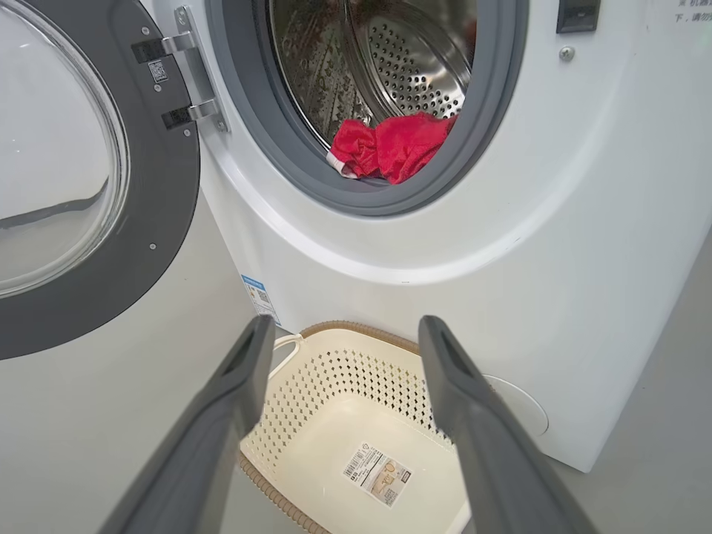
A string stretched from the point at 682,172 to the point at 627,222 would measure 0.042 meters.
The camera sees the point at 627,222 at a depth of 0.257 meters.
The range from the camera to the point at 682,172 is 0.225 meters.
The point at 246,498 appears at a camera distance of 0.469 meters.
